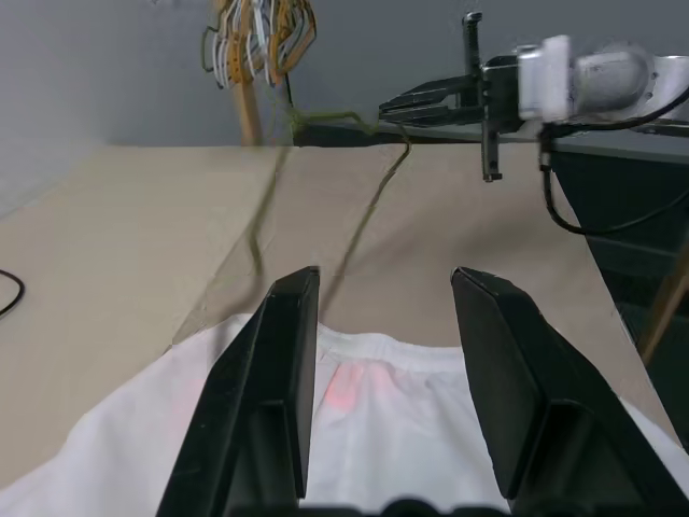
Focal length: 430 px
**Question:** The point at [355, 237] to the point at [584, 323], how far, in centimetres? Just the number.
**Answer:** 24

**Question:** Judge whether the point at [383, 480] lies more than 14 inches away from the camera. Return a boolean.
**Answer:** False

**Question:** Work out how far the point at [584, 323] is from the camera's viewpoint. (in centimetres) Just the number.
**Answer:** 35

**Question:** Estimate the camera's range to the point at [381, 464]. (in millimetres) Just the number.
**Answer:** 257

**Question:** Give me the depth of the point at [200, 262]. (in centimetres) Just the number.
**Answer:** 46

